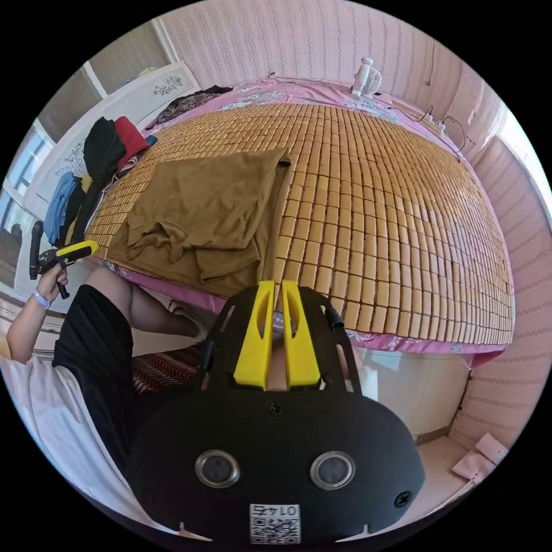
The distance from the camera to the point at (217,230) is 25.4 cm.
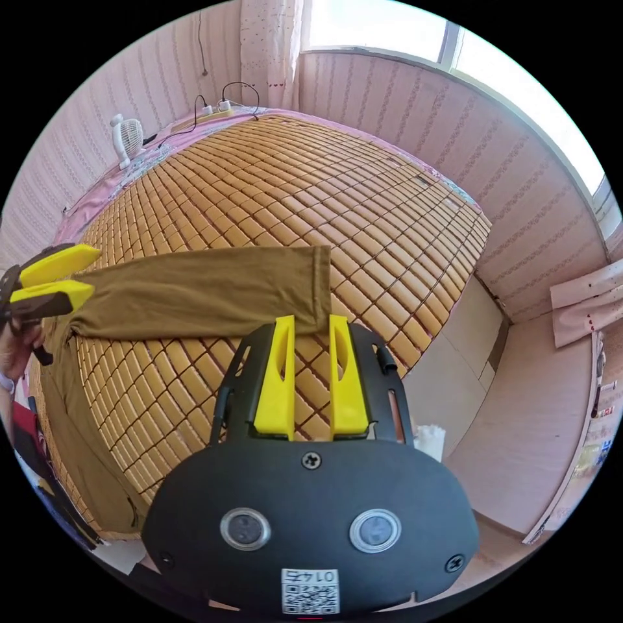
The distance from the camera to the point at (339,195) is 23.8 cm.
